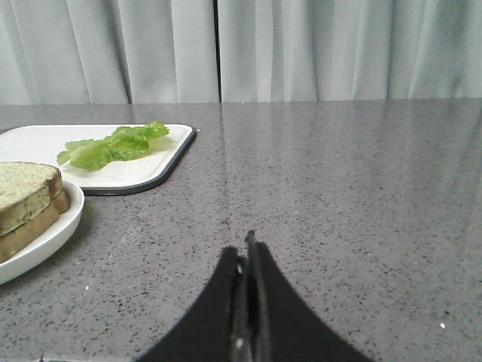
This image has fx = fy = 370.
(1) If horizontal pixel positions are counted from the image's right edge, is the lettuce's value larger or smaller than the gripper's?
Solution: Larger
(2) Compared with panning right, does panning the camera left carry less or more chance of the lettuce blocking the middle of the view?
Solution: More
